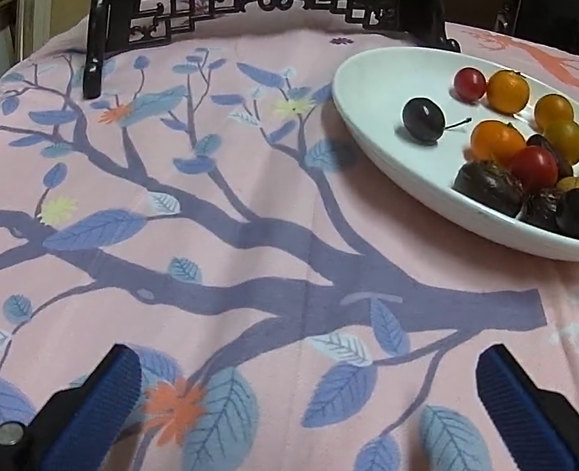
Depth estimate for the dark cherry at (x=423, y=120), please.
Maybe 25.2 centimeters.
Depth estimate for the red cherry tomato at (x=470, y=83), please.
Maybe 31.4 centimeters.
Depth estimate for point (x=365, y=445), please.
Maybe 13.4 centimeters.
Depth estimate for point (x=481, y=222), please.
Maybe 17.9 centimeters.
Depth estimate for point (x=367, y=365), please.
Maybe 15.7 centimeters.
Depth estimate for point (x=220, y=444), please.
Maybe 13.2 centimeters.
